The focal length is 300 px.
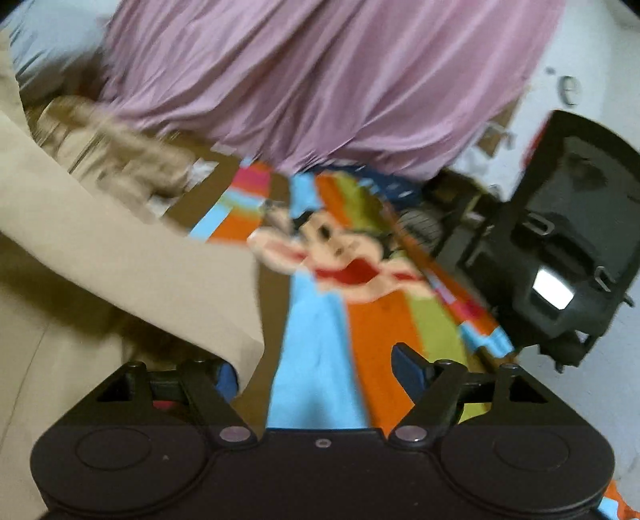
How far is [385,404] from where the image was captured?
22.7 centimetres

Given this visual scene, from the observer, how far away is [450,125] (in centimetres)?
116.0

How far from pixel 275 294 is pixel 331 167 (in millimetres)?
863

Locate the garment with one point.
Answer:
(132,256)

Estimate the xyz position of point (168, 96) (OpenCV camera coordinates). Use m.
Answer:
(-0.454, -0.525, 0.670)

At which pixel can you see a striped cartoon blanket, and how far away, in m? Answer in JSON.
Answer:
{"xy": [320, 328], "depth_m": 0.312}

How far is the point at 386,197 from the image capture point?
98.2 cm

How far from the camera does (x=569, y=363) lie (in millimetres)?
620

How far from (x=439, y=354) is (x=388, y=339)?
0.06 m

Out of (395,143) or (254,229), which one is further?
(395,143)

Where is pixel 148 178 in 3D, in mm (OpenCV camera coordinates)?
(-267, -149, 382)

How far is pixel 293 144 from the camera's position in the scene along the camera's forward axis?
1063mm

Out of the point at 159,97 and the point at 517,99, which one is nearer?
the point at 159,97

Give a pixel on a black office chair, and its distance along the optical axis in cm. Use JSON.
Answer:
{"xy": [560, 240], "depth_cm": 58.0}

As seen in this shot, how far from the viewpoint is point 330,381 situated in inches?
9.76

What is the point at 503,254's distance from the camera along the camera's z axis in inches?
26.69

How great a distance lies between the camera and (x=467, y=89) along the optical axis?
1087 mm

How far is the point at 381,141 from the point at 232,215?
90.9 centimetres

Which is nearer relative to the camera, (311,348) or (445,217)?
(311,348)

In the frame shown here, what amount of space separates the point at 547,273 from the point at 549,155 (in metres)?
0.31
